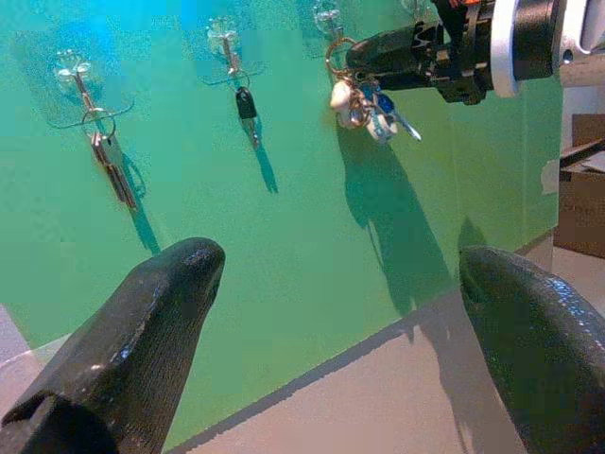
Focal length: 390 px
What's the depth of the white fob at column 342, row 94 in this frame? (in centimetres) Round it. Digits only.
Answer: 30
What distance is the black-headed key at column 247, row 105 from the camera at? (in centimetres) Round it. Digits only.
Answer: 29
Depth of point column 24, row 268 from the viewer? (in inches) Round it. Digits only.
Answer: 10
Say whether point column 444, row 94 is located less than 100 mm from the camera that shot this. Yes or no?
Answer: no
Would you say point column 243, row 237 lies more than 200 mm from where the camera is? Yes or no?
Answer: yes
